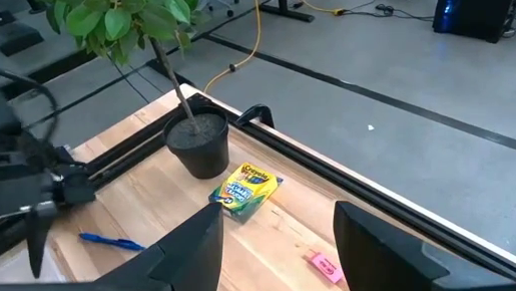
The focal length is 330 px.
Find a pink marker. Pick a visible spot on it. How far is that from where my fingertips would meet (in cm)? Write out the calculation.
Where the fingertips would meet: pixel (283, 214), depth ≈ 10.9 cm
Pink marker: pixel (331, 272), depth ≈ 45.1 cm
Ahead = object depth - fingertip depth = 45.1 - 10.9 = 34.2 cm
Right of the fingertips ≈ 9.9 cm
Down from the fingertips ≈ 13.9 cm
Straight-line distance = √(ahead² + right² + down²) = √(34.2² + 9.9² + 13.9²) = 38.2 cm
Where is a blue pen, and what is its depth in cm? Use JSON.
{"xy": [121, 243], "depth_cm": 55.0}
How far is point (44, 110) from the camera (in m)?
2.721
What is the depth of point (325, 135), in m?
1.938
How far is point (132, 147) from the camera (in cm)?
73.1
